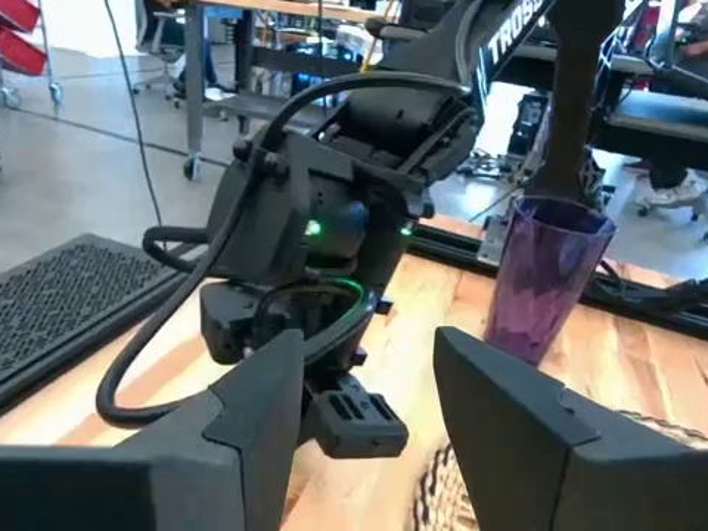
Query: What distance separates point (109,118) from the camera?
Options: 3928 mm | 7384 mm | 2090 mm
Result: 3928 mm
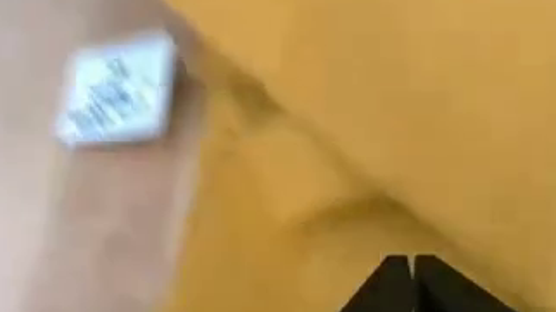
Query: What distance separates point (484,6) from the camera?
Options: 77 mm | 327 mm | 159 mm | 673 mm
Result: 159 mm
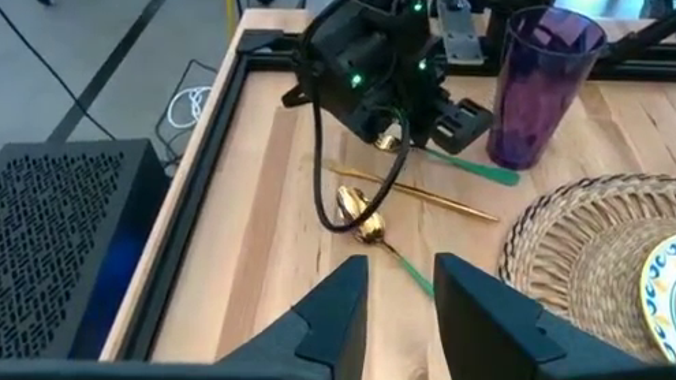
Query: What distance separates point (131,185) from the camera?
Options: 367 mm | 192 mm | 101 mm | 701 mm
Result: 701 mm
